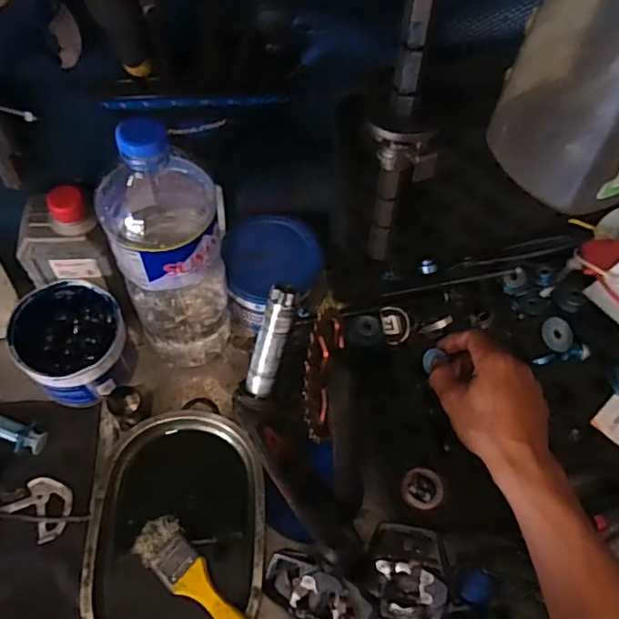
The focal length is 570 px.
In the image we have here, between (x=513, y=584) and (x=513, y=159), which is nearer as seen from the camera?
(x=513, y=159)

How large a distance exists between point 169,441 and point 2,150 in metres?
0.30

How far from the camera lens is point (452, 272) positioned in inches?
24.83

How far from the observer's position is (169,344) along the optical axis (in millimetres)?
598

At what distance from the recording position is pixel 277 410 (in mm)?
572

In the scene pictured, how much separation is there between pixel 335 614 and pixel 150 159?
38.9cm

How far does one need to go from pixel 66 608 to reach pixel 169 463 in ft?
0.49

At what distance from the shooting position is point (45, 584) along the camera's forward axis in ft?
1.67

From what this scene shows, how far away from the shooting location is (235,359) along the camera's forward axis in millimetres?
632

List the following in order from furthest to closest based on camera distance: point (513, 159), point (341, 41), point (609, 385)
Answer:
point (609, 385) → point (341, 41) → point (513, 159)

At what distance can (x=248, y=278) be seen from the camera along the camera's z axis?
0.59 m

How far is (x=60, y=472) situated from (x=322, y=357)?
0.28 metres

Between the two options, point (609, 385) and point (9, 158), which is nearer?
point (9, 158)

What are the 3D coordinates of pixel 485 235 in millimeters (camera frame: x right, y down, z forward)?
(191, -80, 617)

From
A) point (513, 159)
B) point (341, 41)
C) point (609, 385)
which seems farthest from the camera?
point (609, 385)

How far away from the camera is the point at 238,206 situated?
1.936 ft

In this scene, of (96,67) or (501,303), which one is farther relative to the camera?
(501,303)

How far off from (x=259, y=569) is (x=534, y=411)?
10.84 inches

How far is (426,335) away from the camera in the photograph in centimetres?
62.5

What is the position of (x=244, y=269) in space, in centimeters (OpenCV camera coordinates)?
(-6.7, -4.1, 59.1)

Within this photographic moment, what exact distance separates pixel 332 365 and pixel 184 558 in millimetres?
218

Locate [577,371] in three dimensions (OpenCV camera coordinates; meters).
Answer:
(0.278, 0.065, 0.591)

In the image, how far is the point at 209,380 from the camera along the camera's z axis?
620mm
